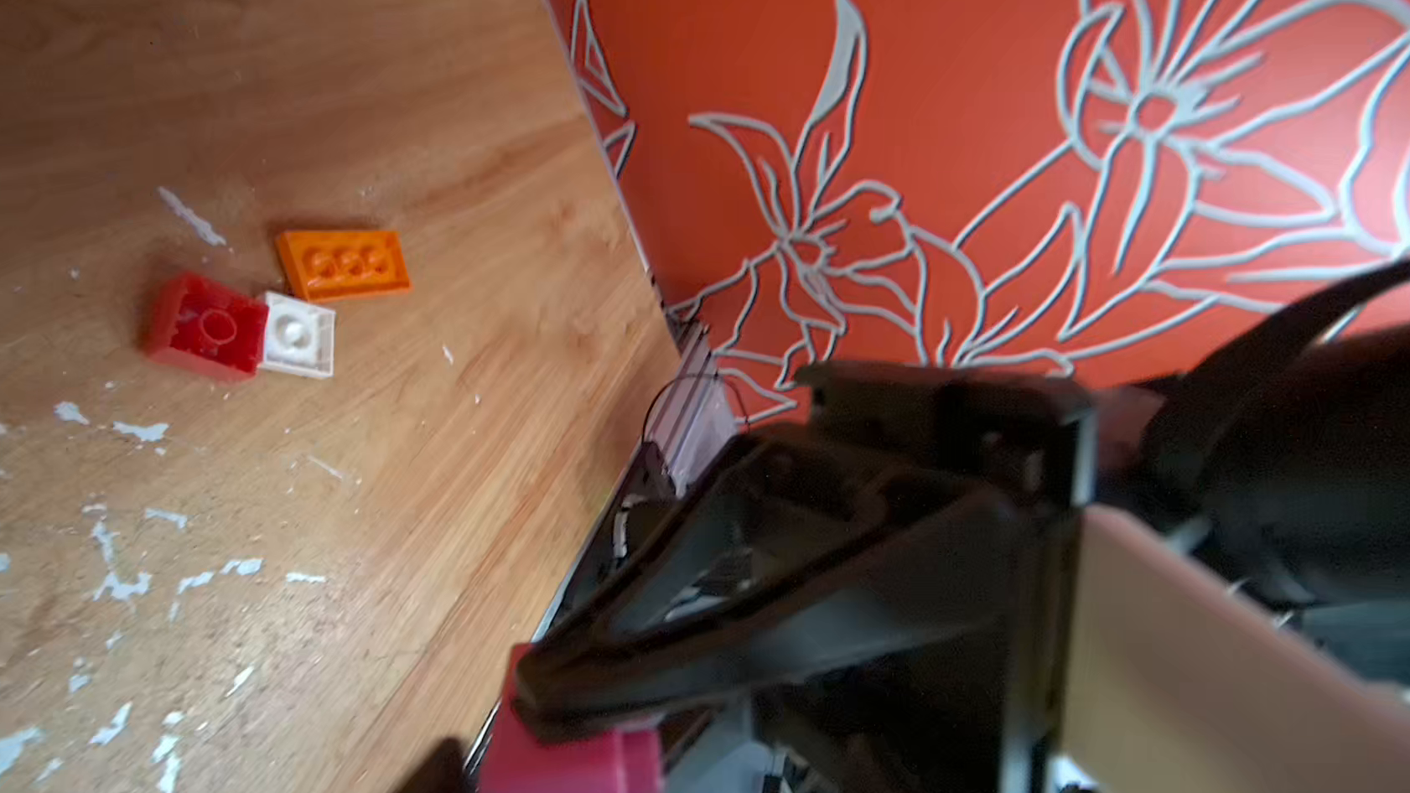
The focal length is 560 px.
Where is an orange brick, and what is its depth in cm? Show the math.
Position in the image: (338, 263)
Edges: (283, 266), (405, 266)
Size in the image = 405 − 283 = 122 px
True size ≈ 6.1 cm
Depth = focal length × true size ÷ size in the image = 560 × 6.1 ÷ 122 = 28.0 cm
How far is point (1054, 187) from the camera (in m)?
0.512
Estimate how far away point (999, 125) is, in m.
0.502
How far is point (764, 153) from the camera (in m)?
0.577
